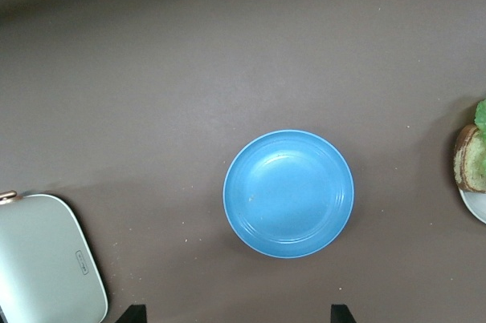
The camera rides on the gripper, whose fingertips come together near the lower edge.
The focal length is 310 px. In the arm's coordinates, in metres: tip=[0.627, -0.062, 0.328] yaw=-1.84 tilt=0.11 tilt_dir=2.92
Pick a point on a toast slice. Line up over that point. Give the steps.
Toast slice: at (470, 150)
Going straight down, the gripper lands at: (251, 192)
Error right in the image ≈ 0.314 m
Error up in the image ≈ 0.062 m
Image right, in the arm's axes = (cos(yaw), sin(yaw)) = (cos(-1.84), sin(-1.84)) = (-0.266, -0.964)
Image up, in the arm's axes = (-sin(yaw), cos(yaw)) = (0.964, -0.266)
Move = error right × image right + error up × image up = 0.314 × (-0.266, -0.964) + 0.062 × (0.964, -0.266) = (-0.024, -0.319) m
Goal = tip + move = (0.627, -0.062) + (-0.024, -0.319) = (0.603, -0.381) m
Distance to move = √((-0.024)² + (-0.319)²) = 0.320 m
Lined up before moving (within 0.02 m)? 0.320 ≥ 0.02, so no
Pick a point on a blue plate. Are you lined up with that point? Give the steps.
Blue plate: at (287, 189)
Going straight down, the gripper lands at: (251, 192)
Error right in the image ≈ 0.055 m
Error up in the image ≈ 0.003 m
Image right, in the arm's axes = (cos(yaw), sin(yaw)) = (cos(-1.84), sin(-1.84)) = (-0.266, -0.964)
Image up, in the arm's axes = (-sin(yaw), cos(yaw)) = (0.964, -0.266)
Move = error right × image right + error up × image up = 0.055 × (-0.266, -0.964) + 0.003 × (0.964, -0.266) = (-0.012, -0.054) m
Goal = tip + move = (0.627, -0.062) + (-0.012, -0.054) = (0.615, -0.116) m
Distance to move = √((-0.012)² + (-0.054)²) = 0.055 m
Lined up (within 0.02 m)? 0.055 ≥ 0.02, so no
